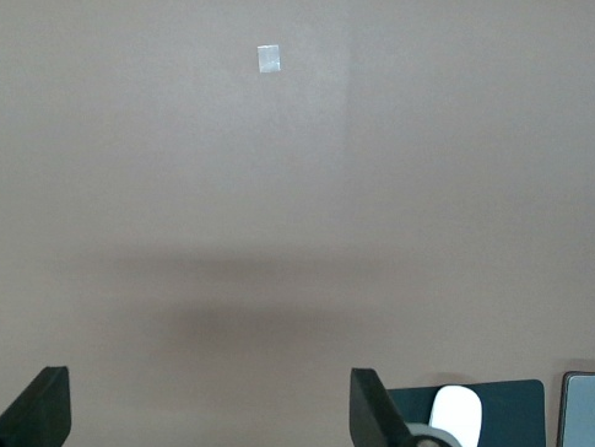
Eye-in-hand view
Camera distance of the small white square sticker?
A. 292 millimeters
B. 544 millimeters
B
